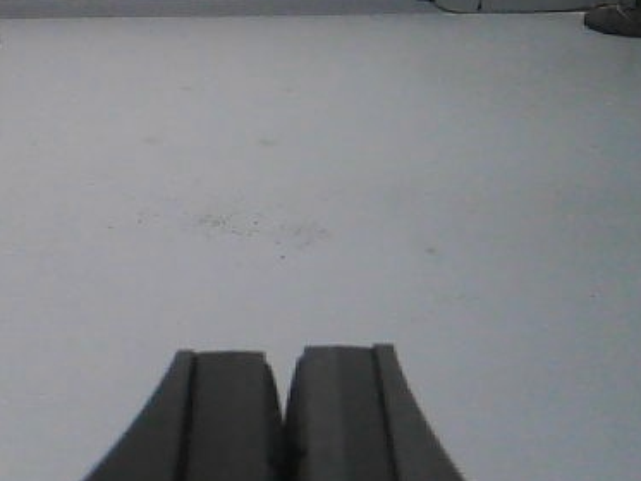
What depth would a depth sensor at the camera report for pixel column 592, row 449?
1.36 m.
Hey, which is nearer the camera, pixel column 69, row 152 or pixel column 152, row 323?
Pixel column 152, row 323.
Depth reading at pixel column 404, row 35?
3.33 m.
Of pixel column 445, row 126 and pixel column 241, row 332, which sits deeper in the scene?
Pixel column 445, row 126.
